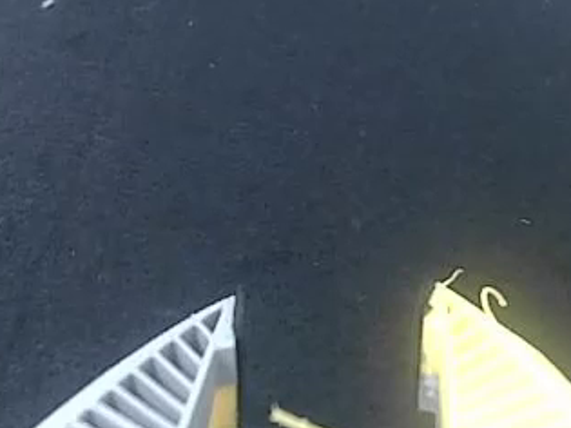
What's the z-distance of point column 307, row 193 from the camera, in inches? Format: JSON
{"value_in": 13.1}
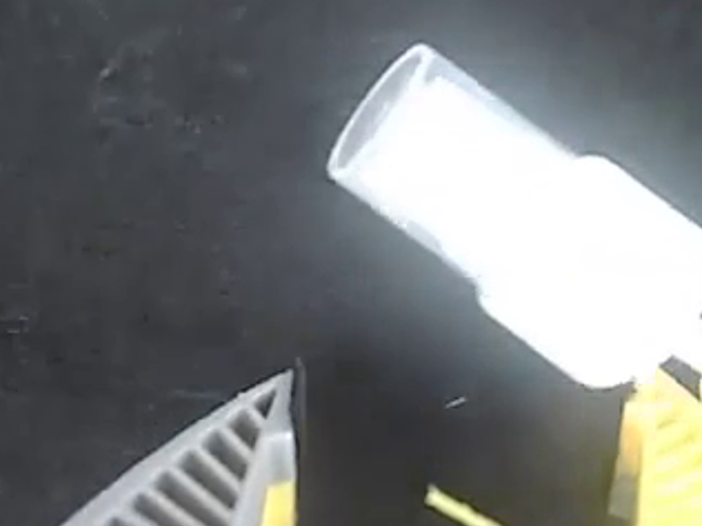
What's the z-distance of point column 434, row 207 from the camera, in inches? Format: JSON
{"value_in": 5.1}
